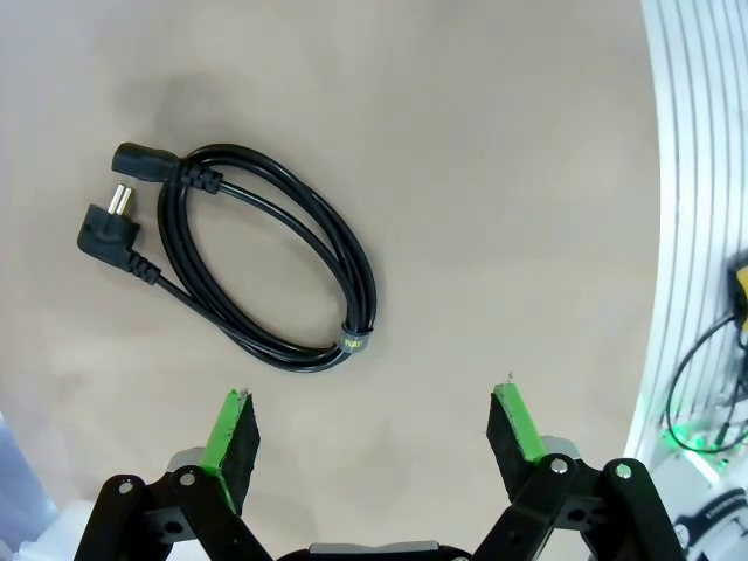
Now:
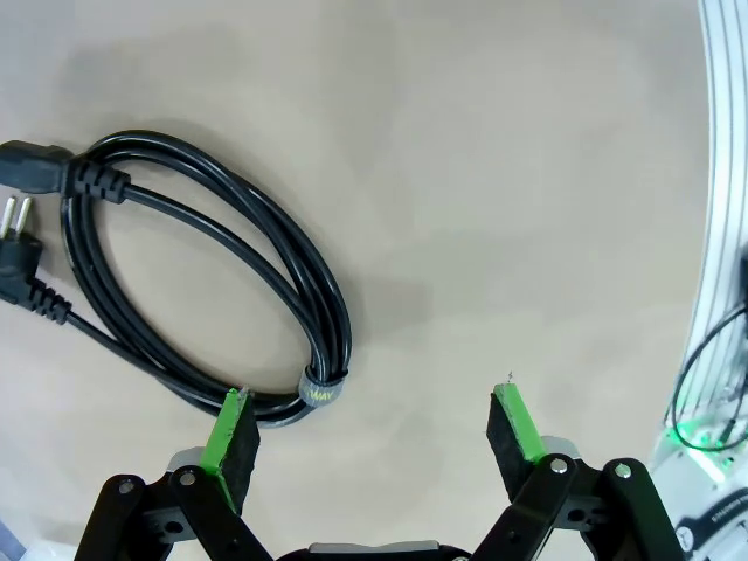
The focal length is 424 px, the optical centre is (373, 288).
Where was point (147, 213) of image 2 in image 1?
[231, 204]
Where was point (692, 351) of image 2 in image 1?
[683, 355]
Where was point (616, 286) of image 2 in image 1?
[582, 272]
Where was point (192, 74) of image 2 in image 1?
[268, 107]
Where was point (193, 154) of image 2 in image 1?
[267, 163]
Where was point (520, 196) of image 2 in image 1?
[501, 200]
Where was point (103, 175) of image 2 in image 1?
[204, 173]
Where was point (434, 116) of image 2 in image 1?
[437, 142]
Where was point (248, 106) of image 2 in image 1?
[308, 132]
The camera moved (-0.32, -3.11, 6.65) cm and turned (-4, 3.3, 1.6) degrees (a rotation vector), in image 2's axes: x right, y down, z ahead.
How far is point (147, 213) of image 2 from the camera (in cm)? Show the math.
In image 1: (231, 204)
Lens distortion: too large to triangulate
Depth ≈ 16.3 cm
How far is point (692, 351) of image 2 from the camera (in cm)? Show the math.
In image 1: (683, 355)
Lens distortion: too large to triangulate
Depth ≈ 39.9 cm
